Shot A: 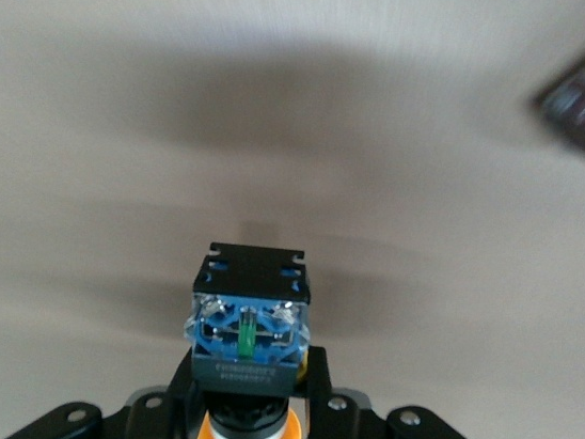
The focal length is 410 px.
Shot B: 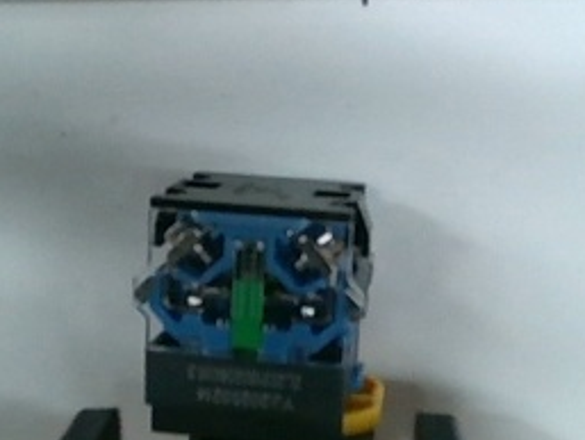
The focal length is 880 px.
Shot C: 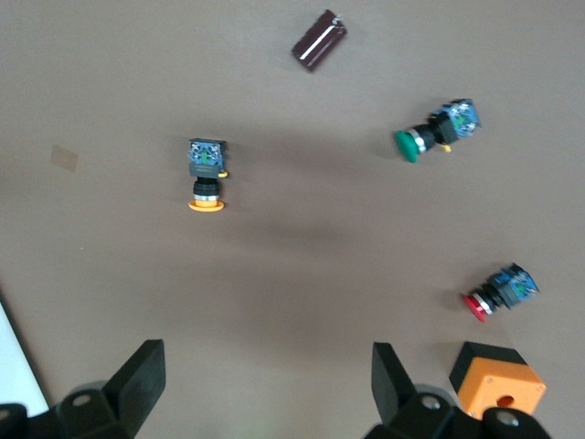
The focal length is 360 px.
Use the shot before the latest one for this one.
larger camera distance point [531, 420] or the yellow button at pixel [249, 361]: Point [531, 420].
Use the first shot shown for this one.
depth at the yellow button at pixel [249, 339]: 0.128 m.
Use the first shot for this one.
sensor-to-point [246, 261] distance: 0.142 m.
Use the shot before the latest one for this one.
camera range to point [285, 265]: 0.147 m.
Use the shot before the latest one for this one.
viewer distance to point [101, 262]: 0.187 m.
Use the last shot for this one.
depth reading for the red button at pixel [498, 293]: 0.430 m.
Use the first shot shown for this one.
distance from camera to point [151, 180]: 0.164 m.
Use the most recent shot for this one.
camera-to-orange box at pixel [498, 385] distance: 0.428 m.
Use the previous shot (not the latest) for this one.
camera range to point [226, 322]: 0.150 m.
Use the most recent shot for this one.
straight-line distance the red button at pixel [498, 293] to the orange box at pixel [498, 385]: 0.113 m.
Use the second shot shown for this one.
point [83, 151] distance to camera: 0.179 m.
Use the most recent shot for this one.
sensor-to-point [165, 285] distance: 0.468 m.
